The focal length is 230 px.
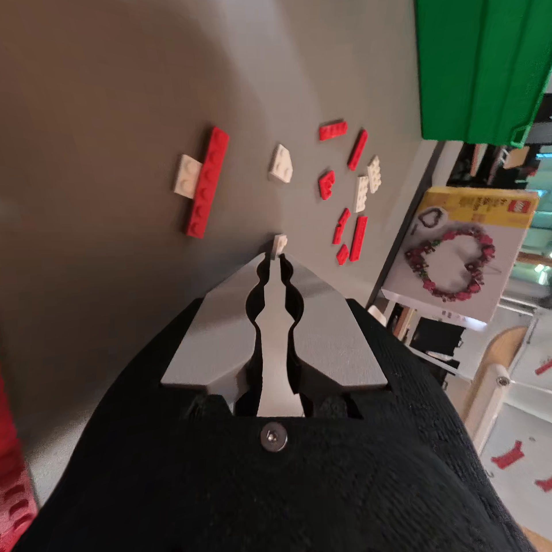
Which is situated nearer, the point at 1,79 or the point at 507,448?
the point at 1,79

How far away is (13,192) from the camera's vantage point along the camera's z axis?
0.221 feet

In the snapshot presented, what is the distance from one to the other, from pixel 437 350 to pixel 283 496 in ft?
9.376

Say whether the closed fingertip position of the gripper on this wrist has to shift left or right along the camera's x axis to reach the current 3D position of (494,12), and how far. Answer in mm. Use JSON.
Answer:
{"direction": "right", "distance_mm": 168}

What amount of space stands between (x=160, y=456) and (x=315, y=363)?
1.71 inches

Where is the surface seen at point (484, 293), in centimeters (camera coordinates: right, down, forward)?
(27.9, 2.4, 31.0)

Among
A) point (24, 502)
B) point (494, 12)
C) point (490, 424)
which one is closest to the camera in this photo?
point (24, 502)

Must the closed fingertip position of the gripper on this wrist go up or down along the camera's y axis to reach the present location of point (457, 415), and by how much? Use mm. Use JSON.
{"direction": "down", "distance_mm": 48}

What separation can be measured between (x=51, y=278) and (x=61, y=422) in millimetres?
61

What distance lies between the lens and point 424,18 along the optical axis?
0.202 meters

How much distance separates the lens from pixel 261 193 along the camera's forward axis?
13.6 centimetres

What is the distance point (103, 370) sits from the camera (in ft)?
0.330

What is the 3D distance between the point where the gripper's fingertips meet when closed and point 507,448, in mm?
374

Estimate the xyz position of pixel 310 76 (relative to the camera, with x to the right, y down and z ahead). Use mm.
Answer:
(20, -118, 137)

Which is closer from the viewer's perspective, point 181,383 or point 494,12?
point 181,383

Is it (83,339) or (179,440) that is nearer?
(179,440)

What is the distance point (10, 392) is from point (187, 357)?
66 millimetres

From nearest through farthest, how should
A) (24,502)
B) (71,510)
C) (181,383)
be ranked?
(71,510) → (181,383) → (24,502)

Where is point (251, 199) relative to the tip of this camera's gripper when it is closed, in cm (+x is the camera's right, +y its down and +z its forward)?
(-1.4, -3.0, -2.1)

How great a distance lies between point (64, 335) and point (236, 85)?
12.7 cm

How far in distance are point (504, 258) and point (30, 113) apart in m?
0.452

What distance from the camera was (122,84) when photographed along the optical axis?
7.8 centimetres

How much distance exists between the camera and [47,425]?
9.1 cm

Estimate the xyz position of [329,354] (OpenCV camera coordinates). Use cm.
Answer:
(1.7, 2.5, 7.2)

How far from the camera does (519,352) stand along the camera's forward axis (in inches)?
10.99

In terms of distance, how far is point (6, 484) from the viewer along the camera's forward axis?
0.082m

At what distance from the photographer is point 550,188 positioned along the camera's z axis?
4768mm
